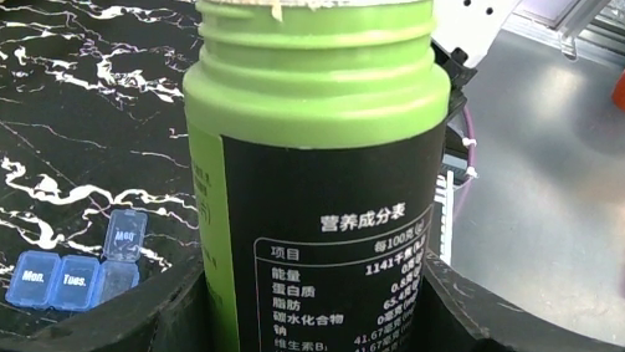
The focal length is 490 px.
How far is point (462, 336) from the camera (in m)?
0.081
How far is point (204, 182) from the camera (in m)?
0.092
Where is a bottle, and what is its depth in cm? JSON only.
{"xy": [316, 91], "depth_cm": 7.6}
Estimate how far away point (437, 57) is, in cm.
38.7
